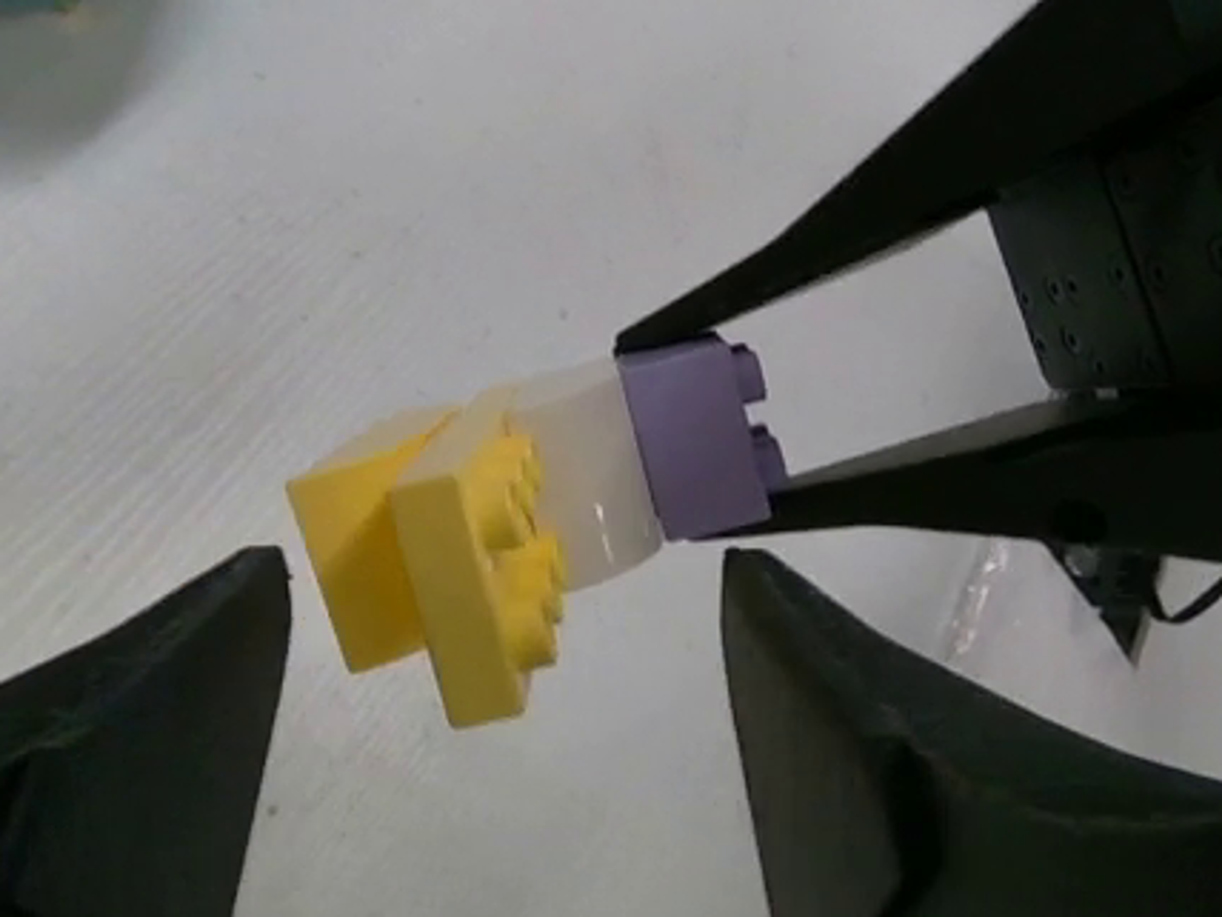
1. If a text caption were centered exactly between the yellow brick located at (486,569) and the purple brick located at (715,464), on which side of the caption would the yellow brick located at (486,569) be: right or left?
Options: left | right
left
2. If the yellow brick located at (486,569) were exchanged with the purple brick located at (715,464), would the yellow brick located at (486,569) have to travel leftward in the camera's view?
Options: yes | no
no
